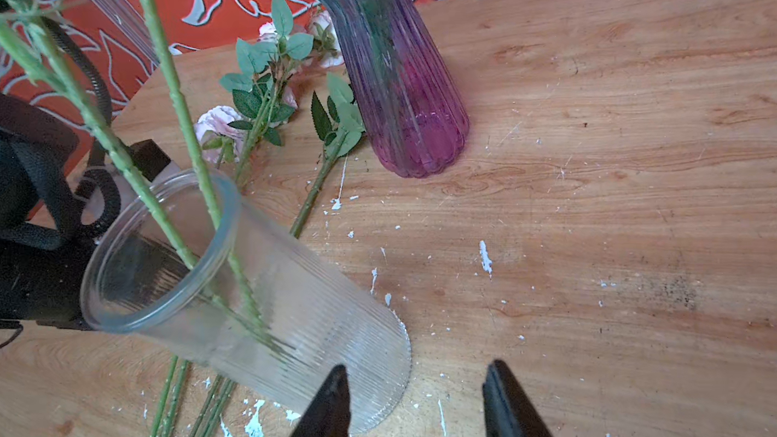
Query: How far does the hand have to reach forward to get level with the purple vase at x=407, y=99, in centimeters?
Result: Looks like 25.2 cm.
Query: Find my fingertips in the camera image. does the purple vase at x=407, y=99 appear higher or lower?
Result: In the camera image, the purple vase at x=407, y=99 appears higher than the fingertips.
